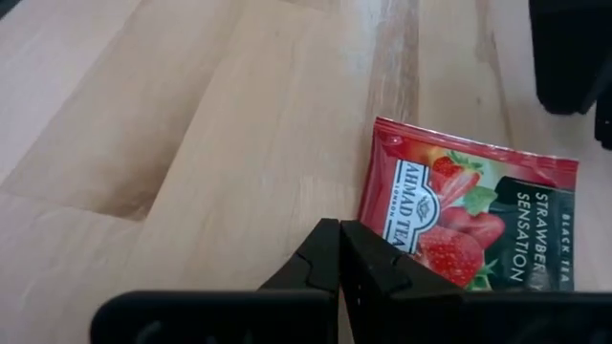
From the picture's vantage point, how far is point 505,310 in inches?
1.41

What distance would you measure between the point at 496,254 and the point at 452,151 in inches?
1.47

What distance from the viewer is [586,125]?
0.144 m

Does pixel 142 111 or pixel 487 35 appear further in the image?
pixel 487 35

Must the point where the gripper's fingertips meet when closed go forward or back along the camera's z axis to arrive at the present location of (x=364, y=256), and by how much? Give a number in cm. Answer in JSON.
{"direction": "back", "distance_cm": 3.4}

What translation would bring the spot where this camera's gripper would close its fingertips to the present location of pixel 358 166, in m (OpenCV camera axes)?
(0.008, -0.021, 0.005)

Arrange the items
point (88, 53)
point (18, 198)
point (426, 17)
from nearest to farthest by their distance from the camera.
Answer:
point (18, 198), point (88, 53), point (426, 17)

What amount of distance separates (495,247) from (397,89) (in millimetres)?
72

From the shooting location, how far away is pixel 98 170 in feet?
0.320

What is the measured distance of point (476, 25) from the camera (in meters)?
0.163

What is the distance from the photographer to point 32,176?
0.093 metres

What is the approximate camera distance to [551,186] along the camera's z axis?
10.8 centimetres

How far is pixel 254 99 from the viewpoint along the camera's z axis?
0.388ft

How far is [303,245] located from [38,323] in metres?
0.071

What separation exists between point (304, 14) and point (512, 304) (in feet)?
0.505

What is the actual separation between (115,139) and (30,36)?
0.058m

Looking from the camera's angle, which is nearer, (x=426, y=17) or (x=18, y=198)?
(x=18, y=198)

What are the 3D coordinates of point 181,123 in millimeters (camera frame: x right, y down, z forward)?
(-45, -17, 110)

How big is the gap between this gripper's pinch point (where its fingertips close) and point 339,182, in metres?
0.016

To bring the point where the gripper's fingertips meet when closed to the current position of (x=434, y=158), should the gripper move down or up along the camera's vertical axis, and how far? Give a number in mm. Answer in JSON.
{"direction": "up", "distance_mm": 24}

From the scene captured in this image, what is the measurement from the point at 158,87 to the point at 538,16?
0.137 m

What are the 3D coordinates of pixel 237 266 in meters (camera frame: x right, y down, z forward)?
(-0.022, 0.029, 0.099)

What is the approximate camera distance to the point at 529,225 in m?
0.104

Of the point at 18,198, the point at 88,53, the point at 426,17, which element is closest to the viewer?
the point at 18,198

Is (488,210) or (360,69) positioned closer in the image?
(488,210)

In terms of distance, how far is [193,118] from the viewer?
11.1 centimetres

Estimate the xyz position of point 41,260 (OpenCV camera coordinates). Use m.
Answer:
(-0.073, 0.024, 0.085)
